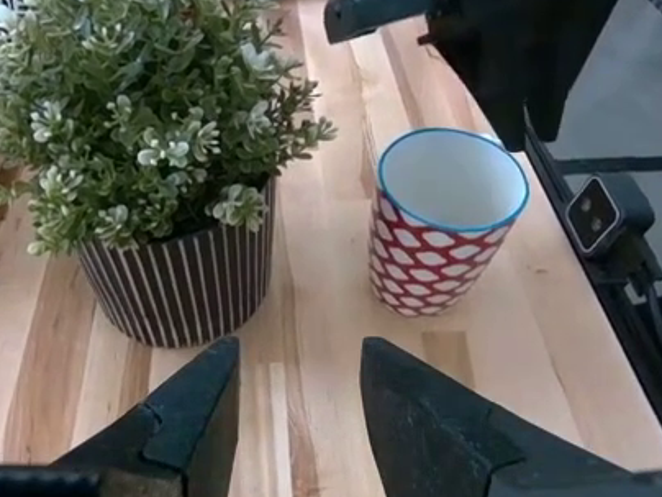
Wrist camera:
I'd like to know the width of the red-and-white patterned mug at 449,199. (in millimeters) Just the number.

76

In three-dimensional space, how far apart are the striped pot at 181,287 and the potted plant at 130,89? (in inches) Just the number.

4.6

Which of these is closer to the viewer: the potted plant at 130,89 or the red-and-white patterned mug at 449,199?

potted plant

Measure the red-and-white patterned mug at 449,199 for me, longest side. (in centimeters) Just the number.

11.9

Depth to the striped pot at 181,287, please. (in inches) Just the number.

11.8

